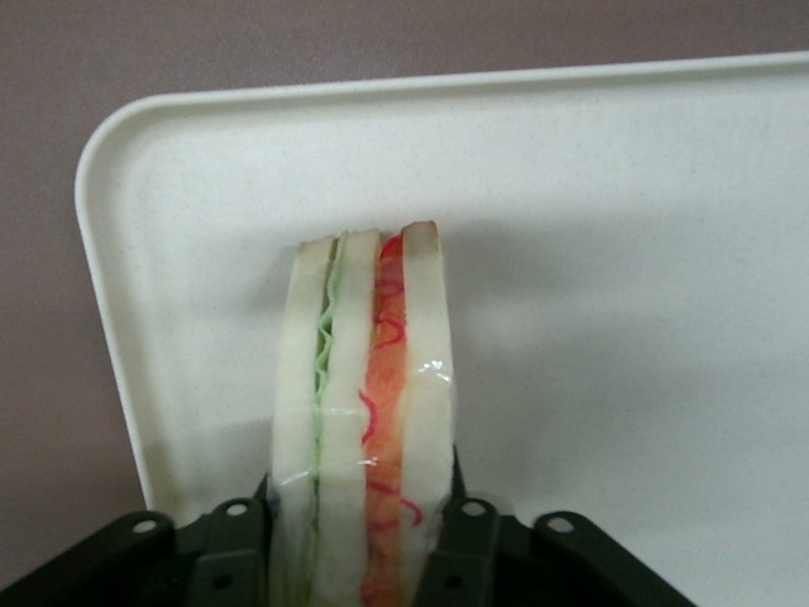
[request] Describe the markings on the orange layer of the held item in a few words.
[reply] Squiggly pinkish-red lines
[request] Give the distance from the end effector fingertips to the sandwich near <367, 404>. [mm]
[reply] Around 60mm.
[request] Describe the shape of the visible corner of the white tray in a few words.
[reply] Smoothly rounded
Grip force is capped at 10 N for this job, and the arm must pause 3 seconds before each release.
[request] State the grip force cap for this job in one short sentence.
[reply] The grip force is capped at 10 N.
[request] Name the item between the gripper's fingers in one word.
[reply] Sandwich
